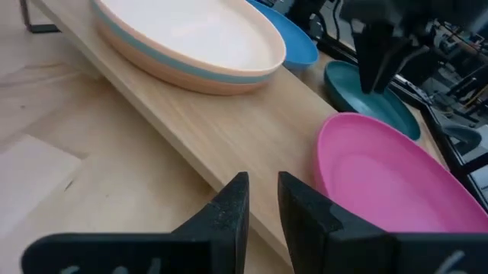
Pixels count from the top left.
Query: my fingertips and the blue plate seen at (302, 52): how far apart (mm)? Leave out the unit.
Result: 384
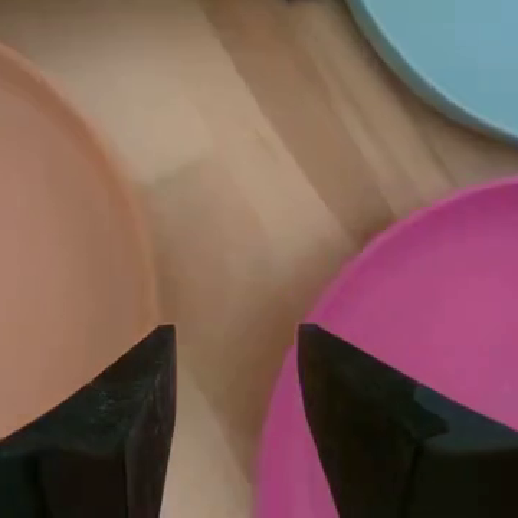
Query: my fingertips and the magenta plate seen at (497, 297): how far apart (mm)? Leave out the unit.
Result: 126
